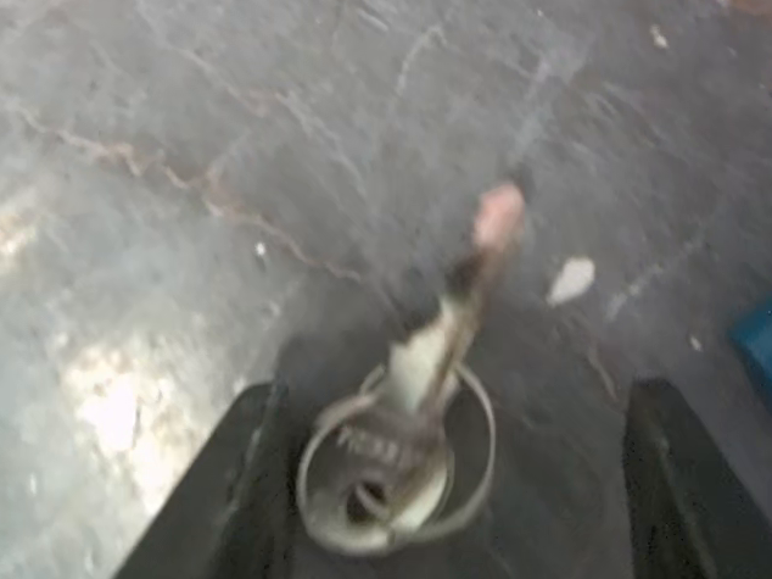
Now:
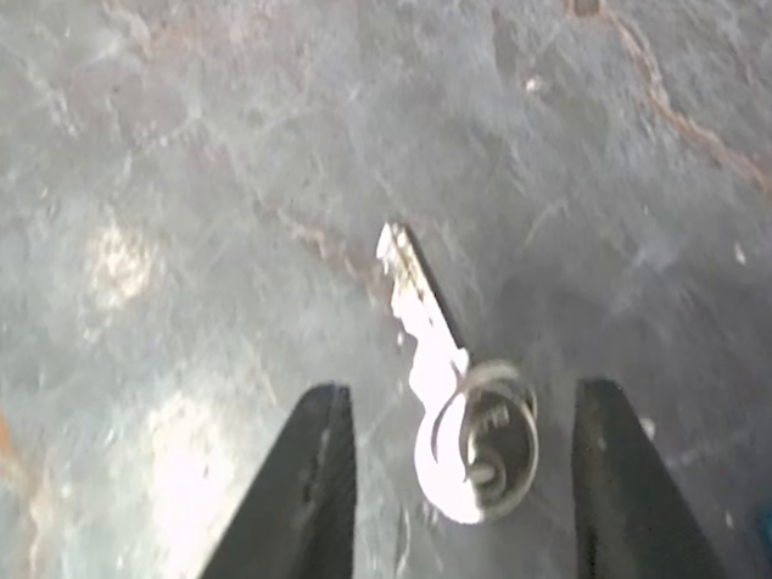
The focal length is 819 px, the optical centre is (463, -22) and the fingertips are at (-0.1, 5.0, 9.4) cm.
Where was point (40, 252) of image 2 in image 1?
out of view
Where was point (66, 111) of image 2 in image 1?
out of view
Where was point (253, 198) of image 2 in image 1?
[22, 123]
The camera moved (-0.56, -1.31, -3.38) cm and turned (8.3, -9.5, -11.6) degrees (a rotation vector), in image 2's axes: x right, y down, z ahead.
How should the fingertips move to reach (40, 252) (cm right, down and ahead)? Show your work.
Match in image 1: out of view, so can't triangulate
Depth by eye ≈ 14.4 cm
Right of the camera ≈ -7.4 cm
Down from the camera ≈ 4.5 cm
Offset = (right, down, depth) − fingertips = (-7.4, 4.5, 14.4) − (-0.1, 5.0, 9.4) = (-7.3, -0.5, 5.0) cm
Between the fingers? no
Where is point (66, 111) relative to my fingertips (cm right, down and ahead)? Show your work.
Match in image 1: out of view, so can't triangulate
Depth by eye ≈ 15.1 cm
Right of the camera ≈ -7.3 cm
Down from the camera ≈ 2.3 cm
Offset = (right, down, depth) − fingertips = (-7.3, 2.3, 15.1) − (-0.1, 5.0, 9.4) = (-7.2, -2.7, 5.7) cm
Between the fingers? no
